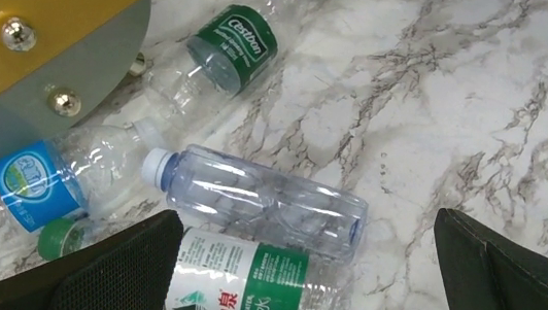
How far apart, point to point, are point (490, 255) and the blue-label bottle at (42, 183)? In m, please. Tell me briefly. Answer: 0.326 m
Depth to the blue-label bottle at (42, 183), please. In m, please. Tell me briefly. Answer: About 0.342 m.
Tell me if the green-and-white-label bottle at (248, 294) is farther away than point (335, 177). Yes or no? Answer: No
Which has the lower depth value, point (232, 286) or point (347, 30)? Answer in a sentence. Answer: Point (232, 286) is closer to the camera.
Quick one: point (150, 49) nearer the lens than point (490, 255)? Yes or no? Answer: No
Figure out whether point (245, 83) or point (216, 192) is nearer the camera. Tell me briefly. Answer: Should be point (216, 192).
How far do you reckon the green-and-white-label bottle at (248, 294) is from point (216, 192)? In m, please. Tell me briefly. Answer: Around 0.090 m.
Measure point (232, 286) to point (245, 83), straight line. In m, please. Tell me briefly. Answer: Looks like 0.200 m.
